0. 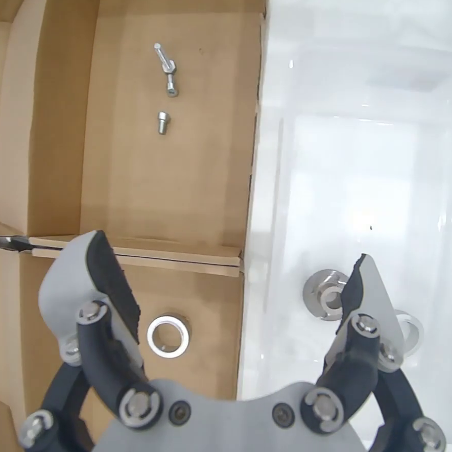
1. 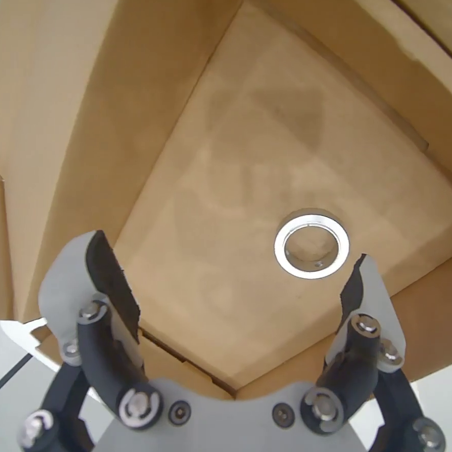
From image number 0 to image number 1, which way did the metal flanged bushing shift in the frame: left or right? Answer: right
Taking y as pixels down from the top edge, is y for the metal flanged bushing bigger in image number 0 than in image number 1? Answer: yes
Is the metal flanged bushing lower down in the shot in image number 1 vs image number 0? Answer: no
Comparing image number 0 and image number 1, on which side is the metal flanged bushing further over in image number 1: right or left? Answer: right
